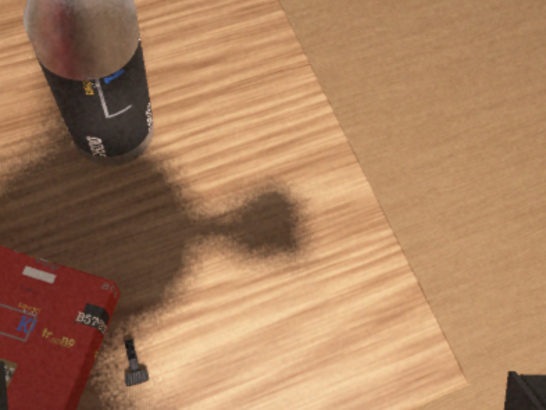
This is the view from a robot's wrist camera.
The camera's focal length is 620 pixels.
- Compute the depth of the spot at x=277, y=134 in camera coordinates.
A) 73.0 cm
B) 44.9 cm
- B
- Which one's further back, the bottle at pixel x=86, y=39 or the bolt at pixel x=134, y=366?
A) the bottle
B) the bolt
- B
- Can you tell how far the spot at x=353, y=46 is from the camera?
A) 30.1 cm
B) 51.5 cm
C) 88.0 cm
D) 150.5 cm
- D
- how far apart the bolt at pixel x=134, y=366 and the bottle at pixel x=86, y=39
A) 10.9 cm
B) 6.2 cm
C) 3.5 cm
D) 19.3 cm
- D
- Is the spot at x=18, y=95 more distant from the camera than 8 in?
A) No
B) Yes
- B
